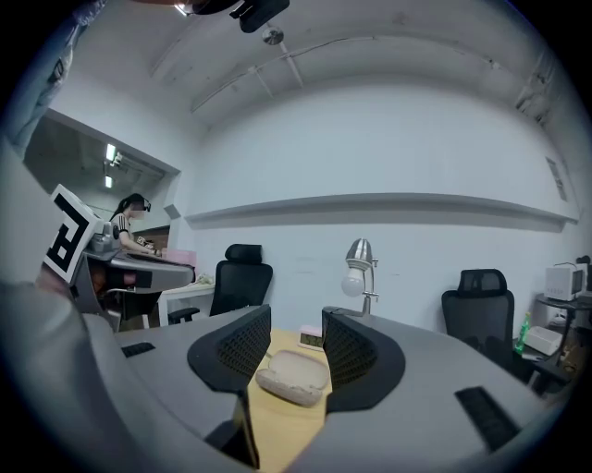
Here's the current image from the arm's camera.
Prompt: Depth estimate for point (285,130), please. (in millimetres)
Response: 1116

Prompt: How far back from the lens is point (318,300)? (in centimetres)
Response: 91.8

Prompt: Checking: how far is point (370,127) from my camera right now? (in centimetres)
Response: 83.0

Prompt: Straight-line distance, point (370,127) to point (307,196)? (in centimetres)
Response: 75.4

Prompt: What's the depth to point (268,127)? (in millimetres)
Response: 1207

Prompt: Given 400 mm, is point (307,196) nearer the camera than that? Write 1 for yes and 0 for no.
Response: 0

